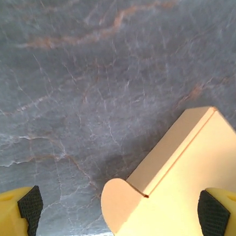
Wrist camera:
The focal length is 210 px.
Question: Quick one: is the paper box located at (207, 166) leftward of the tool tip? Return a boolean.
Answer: False

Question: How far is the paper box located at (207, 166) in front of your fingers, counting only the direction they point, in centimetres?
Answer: 7.9 cm.

